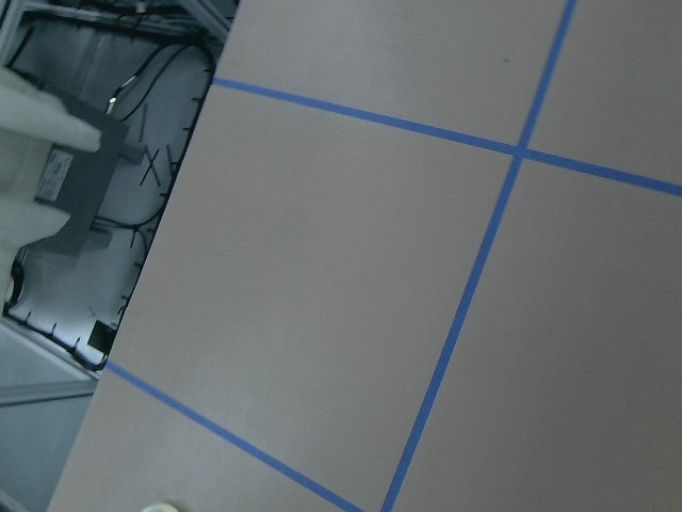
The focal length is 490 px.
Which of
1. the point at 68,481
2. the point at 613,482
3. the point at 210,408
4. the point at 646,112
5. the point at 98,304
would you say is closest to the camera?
the point at 613,482

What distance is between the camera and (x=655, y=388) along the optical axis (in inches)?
16.80

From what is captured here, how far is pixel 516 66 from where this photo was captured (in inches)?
20.00

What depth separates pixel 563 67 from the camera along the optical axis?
492 millimetres

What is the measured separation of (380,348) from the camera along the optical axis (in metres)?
0.518

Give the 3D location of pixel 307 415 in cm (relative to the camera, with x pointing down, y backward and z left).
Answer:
(17.1, -53.7, 3.6)

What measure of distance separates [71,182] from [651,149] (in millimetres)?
1423

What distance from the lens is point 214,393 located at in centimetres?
58.1

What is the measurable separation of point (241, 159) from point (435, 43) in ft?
0.862

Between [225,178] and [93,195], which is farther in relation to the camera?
[93,195]

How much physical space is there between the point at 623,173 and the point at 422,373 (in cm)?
26.9

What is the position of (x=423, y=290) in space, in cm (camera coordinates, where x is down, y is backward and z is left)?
(3.4, -51.0, -8.5)

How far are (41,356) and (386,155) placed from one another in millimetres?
1617

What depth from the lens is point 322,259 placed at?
1.822 feet

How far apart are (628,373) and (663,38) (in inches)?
12.37

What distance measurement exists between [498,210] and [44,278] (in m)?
1.673

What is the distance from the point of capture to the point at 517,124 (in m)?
0.500

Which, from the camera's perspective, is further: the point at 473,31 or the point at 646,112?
the point at 473,31

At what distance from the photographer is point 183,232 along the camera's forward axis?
62.7 centimetres

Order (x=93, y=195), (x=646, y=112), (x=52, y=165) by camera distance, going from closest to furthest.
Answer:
(x=646, y=112) → (x=52, y=165) → (x=93, y=195)

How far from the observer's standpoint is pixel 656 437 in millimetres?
421

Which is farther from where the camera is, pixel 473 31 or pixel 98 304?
pixel 98 304

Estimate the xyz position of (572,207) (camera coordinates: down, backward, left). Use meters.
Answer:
(-0.048, -0.471, -0.221)
